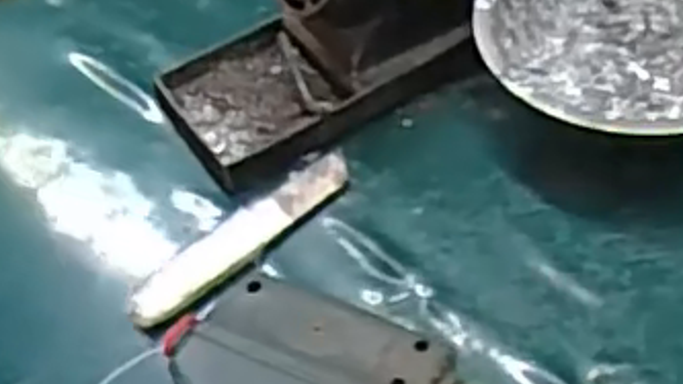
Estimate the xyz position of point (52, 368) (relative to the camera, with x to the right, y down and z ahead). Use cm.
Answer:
(-10.3, 6.3, 41.7)

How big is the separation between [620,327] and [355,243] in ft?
0.33

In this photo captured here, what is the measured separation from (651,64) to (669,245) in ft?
0.29

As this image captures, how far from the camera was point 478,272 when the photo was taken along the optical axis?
1.383 feet

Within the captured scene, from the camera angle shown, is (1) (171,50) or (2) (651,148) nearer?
(2) (651,148)

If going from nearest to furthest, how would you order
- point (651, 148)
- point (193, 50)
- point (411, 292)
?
1. point (411, 292)
2. point (651, 148)
3. point (193, 50)

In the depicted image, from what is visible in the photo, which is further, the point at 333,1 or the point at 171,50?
the point at 171,50

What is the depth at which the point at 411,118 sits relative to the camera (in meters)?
0.48

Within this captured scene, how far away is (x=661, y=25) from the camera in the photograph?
0.49 meters

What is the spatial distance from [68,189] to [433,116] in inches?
6.02

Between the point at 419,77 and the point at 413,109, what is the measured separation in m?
0.01

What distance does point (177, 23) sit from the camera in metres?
0.53

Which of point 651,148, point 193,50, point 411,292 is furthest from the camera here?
point 193,50

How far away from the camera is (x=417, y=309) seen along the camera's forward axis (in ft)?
1.35

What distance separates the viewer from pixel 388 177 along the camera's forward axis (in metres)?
0.46

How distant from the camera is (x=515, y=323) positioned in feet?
1.33

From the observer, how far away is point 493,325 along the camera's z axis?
1.328ft

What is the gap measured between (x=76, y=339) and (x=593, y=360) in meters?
0.18

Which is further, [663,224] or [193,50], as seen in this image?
[193,50]

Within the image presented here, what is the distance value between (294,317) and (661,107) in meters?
0.17

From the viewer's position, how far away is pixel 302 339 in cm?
37.6

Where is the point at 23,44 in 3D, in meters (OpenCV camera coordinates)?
(-0.147, -0.068, 0.537)

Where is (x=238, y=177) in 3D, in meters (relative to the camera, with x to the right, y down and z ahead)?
(-0.041, -0.006, 0.461)
